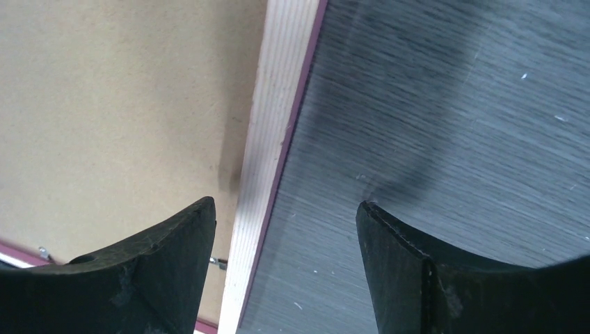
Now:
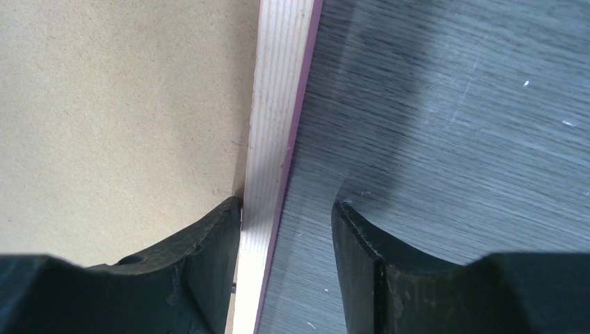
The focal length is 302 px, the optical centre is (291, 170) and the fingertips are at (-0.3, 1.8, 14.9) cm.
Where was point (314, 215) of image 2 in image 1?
[309, 196]
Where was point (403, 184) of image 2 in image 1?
[398, 170]
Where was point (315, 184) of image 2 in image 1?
[311, 166]
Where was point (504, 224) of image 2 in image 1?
[490, 214]
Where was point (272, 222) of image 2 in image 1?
[267, 201]
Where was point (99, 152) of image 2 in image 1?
[97, 122]
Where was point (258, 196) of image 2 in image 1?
[256, 173]
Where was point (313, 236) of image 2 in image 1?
[306, 218]
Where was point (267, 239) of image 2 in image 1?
[261, 217]
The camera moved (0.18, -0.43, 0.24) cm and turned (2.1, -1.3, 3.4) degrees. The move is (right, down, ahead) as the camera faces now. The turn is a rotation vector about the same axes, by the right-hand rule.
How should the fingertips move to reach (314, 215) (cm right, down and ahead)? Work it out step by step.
Match in image 1: (309, 196)
Lens distortion: small
Corrected for the turn = (309, 196) rotated by (-2.1, 1.3, -3.4) degrees = (318, 206)
Parallax in y = 206 − 215 = -9 px, too small to triangulate
Estimated depth ≈ 15.4 cm
Right of the camera = (x − centre x) × depth ÷ focal length = (314 − 291) × 15.4 ÷ 302 = 1.2 cm
Down from the camera = (y − centre y) × depth ÷ focal length = (215 − 170) × 15.4 ÷ 302 = 2.3 cm
Offset = (right, down, depth) − fingertips = (1.2, 2.3, 15.4) − (-0.3, 1.8, 14.9) = (1.5, 0.5, 0.5) cm
Is that point where the fingertips would close? yes
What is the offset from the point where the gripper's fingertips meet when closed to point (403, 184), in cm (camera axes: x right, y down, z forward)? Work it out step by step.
Match in image 1: (398, 170)
Lens distortion: small
Corrected for the turn = (398, 170) rotated by (-2.1, 1.3, -3.4) degrees = (406, 175)
Parallax in y = 175 − 184 = -9 px, too small to triangulate
Estimated depth ≈ 13.1 cm
Right of the camera = (x − centre x) × depth ÷ focal length = (403 − 291) × 13.1 ÷ 302 = 4.9 cm
Down from the camera = (y − centre y) × depth ÷ focal length = (184 − 170) × 13.1 ÷ 302 = 0.6 cm
Offset = (right, down, depth) − fingertips = (4.9, 0.6, 13.1) − (-0.3, 1.8, 14.9) = (5.2, -1.2, -1.8) cm
Is that point where the fingertips would close? no
